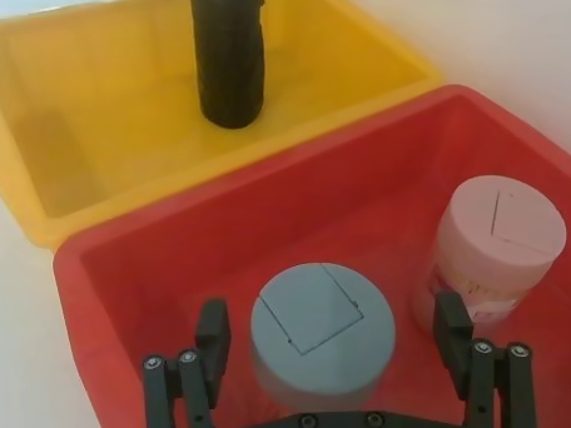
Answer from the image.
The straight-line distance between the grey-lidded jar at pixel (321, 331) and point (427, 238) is 15.0 centimeters.
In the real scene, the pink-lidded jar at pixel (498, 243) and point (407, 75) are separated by 14.9 centimeters, point to point.
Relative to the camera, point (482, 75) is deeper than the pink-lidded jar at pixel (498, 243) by 15.2 centimeters.
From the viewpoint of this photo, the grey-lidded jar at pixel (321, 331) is 16.3 centimeters away.
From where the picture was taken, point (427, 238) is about 29.2 centimeters away.
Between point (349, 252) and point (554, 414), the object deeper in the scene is point (349, 252).
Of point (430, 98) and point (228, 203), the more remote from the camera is point (430, 98).
